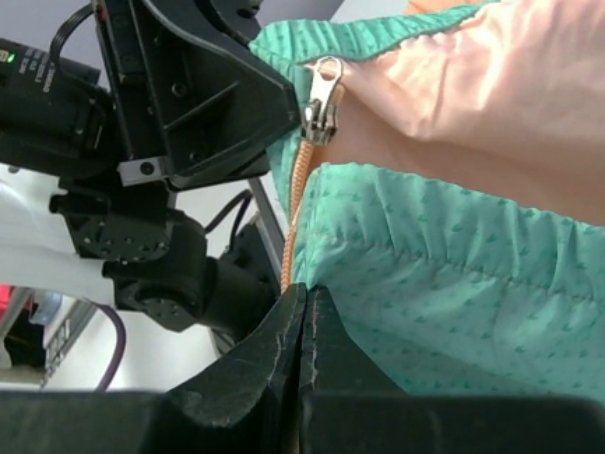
From where the picture was taken, the spot at (64,299) is about 1026mm away.
The estimated depth of the spot at (248,218) from the camera is 625mm.
The spot at (588,331) appears at a camera distance of 151mm.
Going straight from the spot at (64,299) to the spot at (528,247) covers 1019mm.
In the real scene, the spot at (248,218) and the spot at (588,331) are separated by 496mm, point to point.
Along the optical axis, the spot at (197,340) lies beyond the spot at (528,247) by 468mm.
